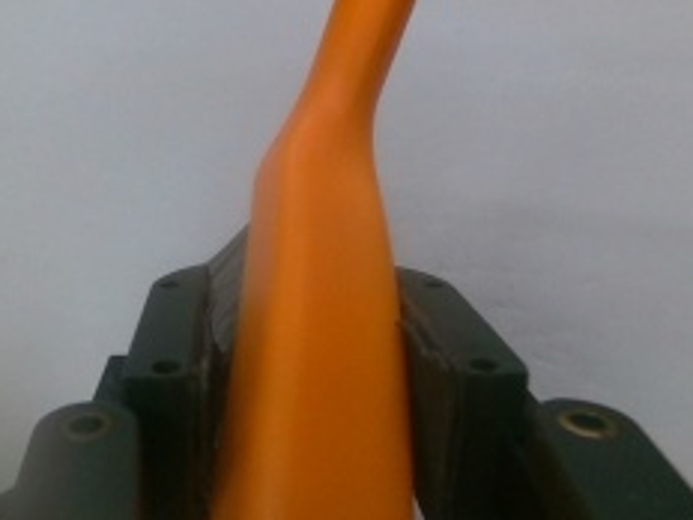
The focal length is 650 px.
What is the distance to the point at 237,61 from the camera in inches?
10.70

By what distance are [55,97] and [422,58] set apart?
15.0 centimetres

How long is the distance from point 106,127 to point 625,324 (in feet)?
0.607

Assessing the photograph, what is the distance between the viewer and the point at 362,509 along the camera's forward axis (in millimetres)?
73

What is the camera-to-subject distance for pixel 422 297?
3.88 inches

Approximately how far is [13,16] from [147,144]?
0.494ft

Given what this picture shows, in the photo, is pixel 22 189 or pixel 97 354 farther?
pixel 22 189

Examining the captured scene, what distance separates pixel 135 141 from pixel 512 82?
14.1 centimetres

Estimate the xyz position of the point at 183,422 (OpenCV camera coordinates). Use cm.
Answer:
(-1.9, 1.9, 7.3)

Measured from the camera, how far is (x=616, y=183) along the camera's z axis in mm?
214

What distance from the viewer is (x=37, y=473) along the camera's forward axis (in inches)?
2.25

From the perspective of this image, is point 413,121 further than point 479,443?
Yes

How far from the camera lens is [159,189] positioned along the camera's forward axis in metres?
0.211

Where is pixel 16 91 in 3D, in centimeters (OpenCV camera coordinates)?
(-14.0, -7.2, 25.9)

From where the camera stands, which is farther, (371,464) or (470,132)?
(470,132)

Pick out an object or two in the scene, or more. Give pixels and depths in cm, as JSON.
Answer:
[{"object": "orange brush handle", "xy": [324, 416], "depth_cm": 8.0}]

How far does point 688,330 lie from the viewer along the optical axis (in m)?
0.174

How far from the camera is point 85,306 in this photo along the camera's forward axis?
0.572 feet
